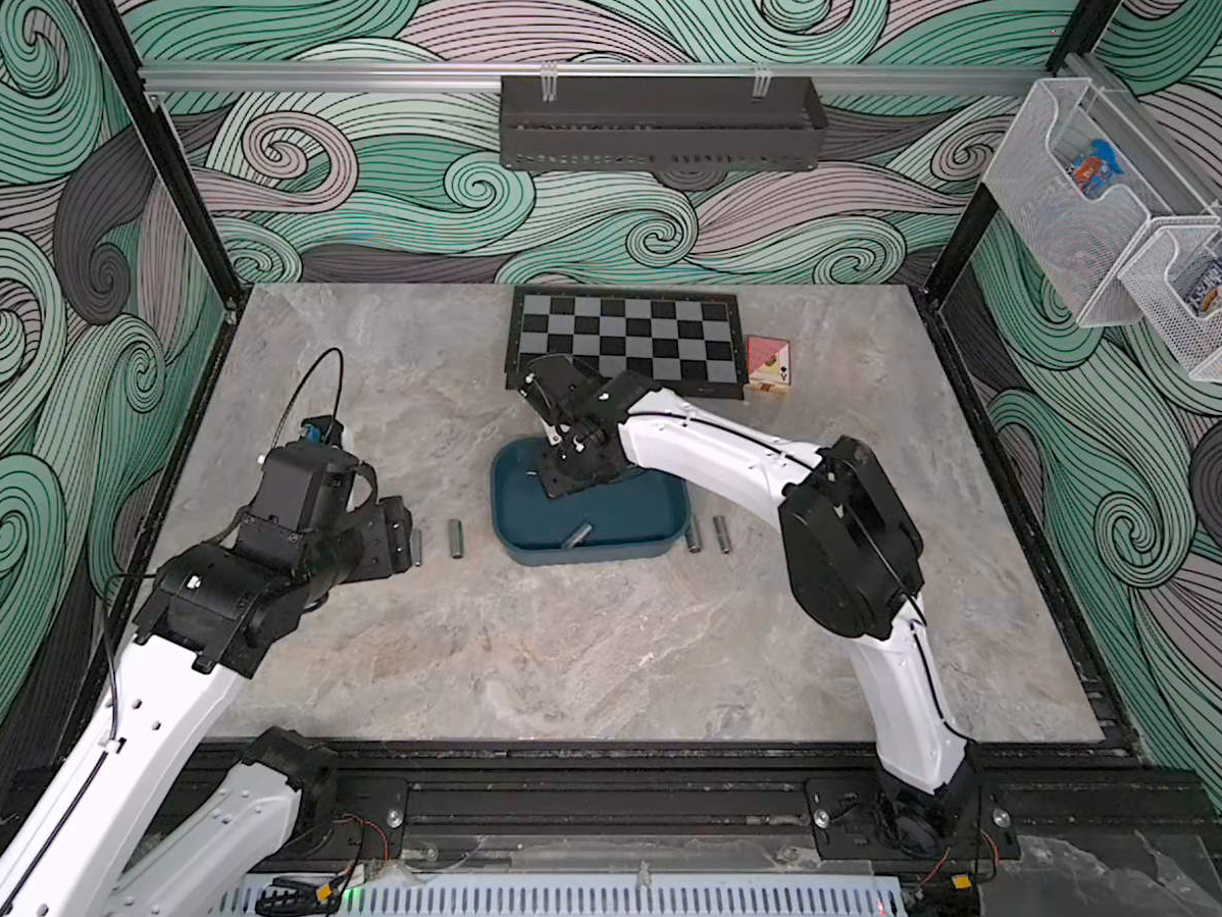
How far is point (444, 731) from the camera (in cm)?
80.4
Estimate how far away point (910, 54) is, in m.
0.963
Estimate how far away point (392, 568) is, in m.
0.645
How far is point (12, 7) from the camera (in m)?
0.780
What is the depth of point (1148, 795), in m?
0.772
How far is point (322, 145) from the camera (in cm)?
107.5
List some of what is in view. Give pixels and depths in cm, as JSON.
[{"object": "white slotted cable duct", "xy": [762, 897], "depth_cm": 71.2}, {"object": "small red card box", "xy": [768, 359], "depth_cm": 111.9}, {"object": "black base rail frame", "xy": [1066, 802], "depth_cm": 77.0}, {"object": "blue red item in bin", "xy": [1100, 163], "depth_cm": 84.3}]
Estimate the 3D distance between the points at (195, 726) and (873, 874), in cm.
65.7
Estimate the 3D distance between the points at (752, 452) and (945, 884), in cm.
50.7
